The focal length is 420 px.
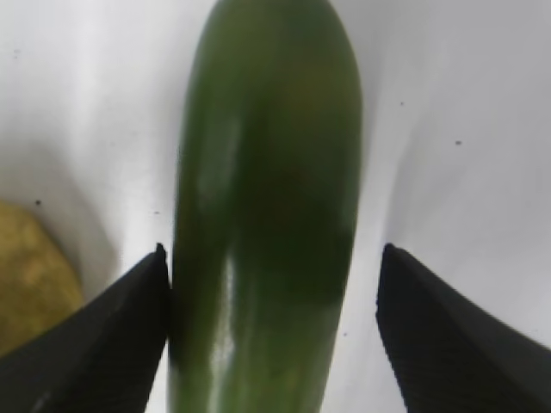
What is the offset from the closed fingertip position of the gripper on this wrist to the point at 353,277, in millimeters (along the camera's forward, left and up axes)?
(24, -27, -4)

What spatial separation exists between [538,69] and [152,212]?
0.400 ft

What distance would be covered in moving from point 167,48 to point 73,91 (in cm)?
3.2

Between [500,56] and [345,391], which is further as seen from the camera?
[345,391]

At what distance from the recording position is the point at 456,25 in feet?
0.37

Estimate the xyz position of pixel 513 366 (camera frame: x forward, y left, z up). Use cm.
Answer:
(6.7, -3.7, -2.8)

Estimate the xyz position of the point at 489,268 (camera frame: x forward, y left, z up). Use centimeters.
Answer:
(14.0, -7.0, -2.6)

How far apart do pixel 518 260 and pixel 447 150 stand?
0.05 m

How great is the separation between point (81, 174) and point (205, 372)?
76 mm

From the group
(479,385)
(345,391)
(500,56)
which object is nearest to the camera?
(479,385)

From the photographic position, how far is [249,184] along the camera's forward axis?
0.298 ft

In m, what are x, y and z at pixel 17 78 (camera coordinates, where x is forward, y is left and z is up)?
(0.126, 0.077, 0.033)

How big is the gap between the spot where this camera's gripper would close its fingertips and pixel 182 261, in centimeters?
3.1

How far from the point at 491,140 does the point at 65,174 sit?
0.432 feet

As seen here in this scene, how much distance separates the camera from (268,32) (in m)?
0.09

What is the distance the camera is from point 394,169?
129mm

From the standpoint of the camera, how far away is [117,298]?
0.297 feet

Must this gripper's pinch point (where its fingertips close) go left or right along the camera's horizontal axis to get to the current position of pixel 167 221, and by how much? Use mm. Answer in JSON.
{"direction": "left", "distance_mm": 36}

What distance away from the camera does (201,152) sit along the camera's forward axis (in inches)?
3.69

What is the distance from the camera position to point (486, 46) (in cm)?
11.5

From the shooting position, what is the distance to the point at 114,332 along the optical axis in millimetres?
84

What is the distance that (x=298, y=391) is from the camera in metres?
0.10

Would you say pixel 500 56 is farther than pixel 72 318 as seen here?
Yes

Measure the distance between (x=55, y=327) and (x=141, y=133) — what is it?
0.07m

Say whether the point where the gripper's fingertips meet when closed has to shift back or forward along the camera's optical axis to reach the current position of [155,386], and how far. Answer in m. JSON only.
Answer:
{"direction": "forward", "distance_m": 0.046}

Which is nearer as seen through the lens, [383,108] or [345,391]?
[383,108]

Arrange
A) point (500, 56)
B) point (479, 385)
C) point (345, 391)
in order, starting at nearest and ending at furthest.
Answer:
point (479, 385) → point (500, 56) → point (345, 391)
